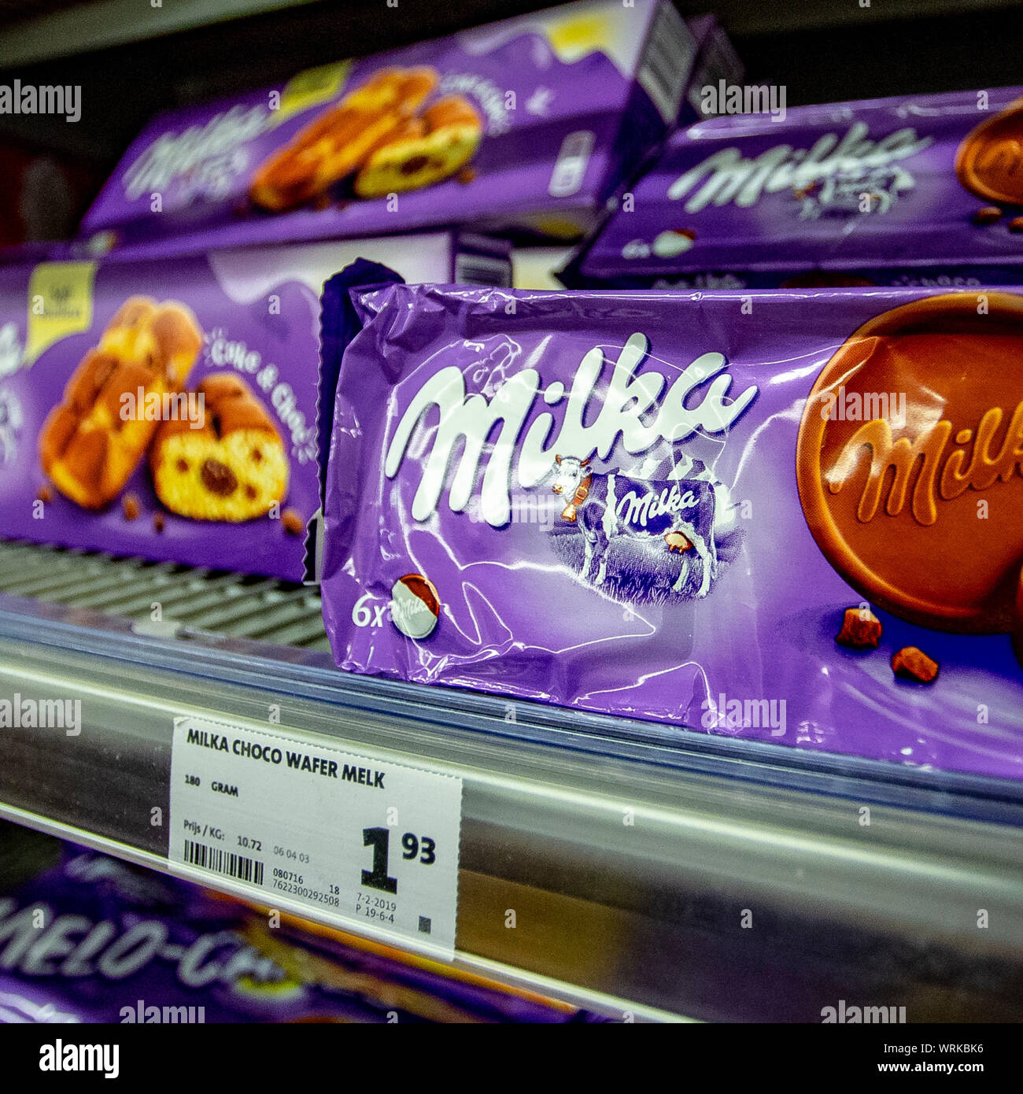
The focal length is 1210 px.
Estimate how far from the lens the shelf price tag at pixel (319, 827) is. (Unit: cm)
26.4 centimeters, roughly.

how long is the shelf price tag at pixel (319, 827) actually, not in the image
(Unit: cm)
I'd guess 6.7 centimeters.

